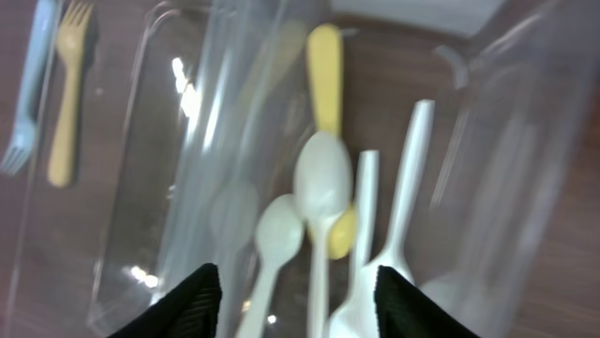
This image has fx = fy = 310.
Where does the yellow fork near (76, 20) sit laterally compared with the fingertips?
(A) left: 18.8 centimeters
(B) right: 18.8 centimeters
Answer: (A)
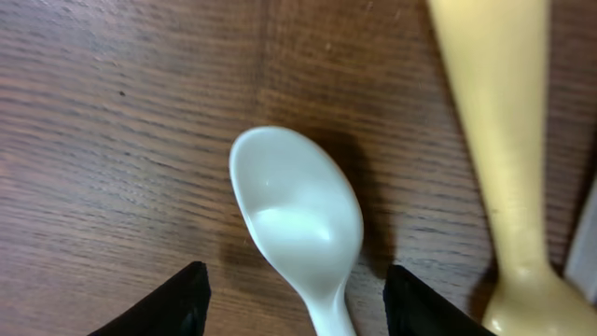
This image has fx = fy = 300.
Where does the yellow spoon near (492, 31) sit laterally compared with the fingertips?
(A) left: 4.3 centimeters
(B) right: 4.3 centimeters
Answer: (B)
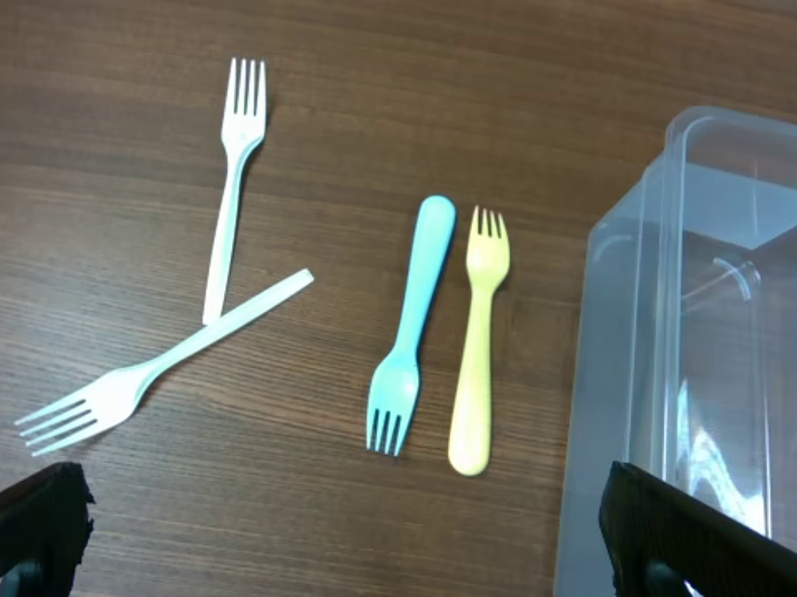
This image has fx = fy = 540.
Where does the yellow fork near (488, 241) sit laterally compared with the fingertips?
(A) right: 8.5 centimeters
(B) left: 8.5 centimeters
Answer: (A)
